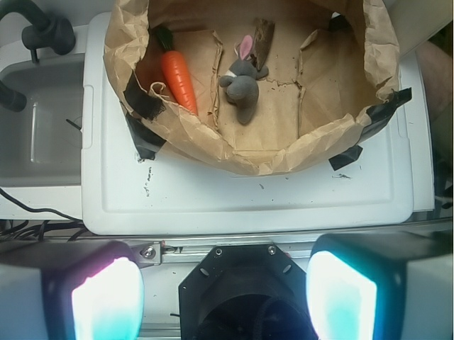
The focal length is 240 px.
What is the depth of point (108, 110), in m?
0.291
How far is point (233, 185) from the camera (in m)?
0.280
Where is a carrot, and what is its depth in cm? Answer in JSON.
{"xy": [174, 65], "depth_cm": 26.8}
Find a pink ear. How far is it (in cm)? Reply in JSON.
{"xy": [248, 42], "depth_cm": 25.3}
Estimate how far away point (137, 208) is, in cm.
28.3
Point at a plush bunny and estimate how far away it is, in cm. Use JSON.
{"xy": [238, 83], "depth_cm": 24.5}
